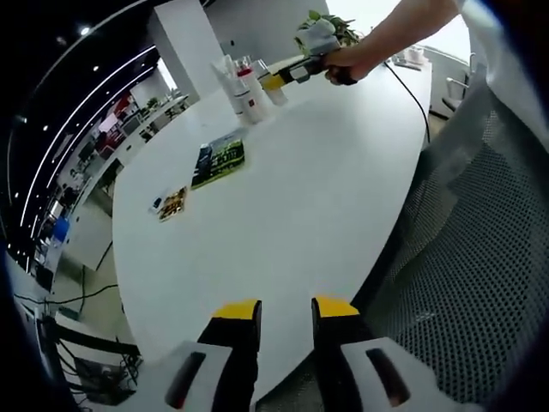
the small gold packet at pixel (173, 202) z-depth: 30 cm
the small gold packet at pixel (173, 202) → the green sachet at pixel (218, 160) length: 12 cm
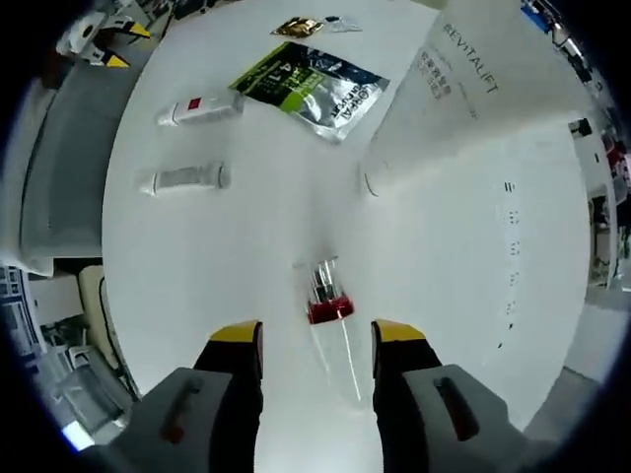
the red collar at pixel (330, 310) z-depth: 15 cm
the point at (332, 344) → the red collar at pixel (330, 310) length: 6 cm
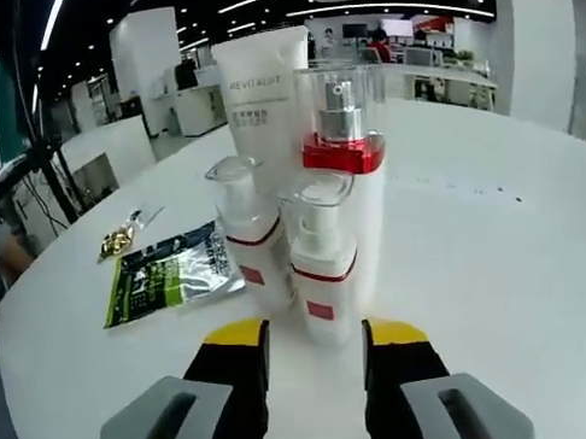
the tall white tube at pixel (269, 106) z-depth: 12 cm
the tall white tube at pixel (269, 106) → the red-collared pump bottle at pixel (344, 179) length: 6 cm
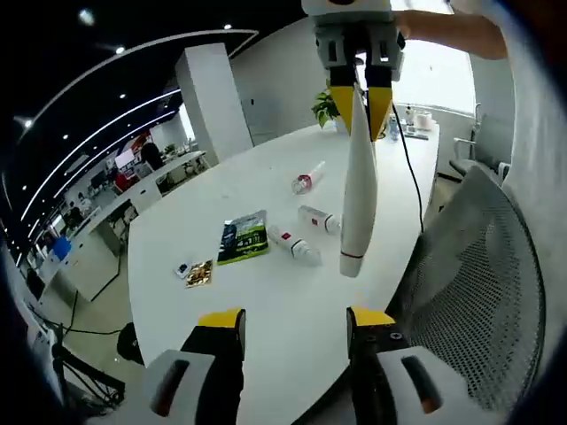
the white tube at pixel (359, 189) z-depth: 13 cm
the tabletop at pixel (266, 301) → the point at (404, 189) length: 44 cm
